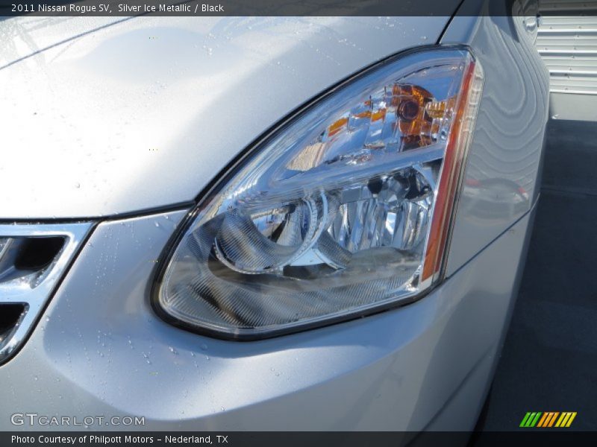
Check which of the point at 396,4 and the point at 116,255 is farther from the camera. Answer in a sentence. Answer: Of the point at 396,4 and the point at 116,255, the more remote from the camera is the point at 396,4.
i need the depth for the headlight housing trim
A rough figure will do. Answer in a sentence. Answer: Measured from the camera, the headlight housing trim is 4 feet away.
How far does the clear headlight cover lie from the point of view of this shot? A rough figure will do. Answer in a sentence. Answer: Looking through the camera, the clear headlight cover is about 4 feet away.
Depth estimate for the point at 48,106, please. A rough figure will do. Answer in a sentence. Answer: Measured from the camera, the point at 48,106 is 4 feet away.
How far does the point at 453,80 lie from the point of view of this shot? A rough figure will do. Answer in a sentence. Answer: From where the picture was taken, the point at 453,80 is about 4 feet away.
